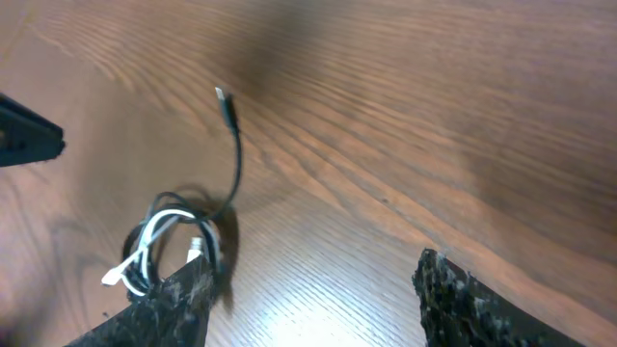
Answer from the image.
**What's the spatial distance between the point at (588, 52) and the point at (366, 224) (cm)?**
Roughly 18 centimetres.

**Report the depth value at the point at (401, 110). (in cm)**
I'd estimate 25 centimetres.

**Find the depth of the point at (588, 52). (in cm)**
Looks like 20 centimetres.

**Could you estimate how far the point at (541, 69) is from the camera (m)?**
0.21 metres.

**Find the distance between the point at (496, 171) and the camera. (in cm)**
The camera is 21 centimetres from the point at (496, 171).

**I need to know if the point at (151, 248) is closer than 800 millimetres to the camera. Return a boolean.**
True

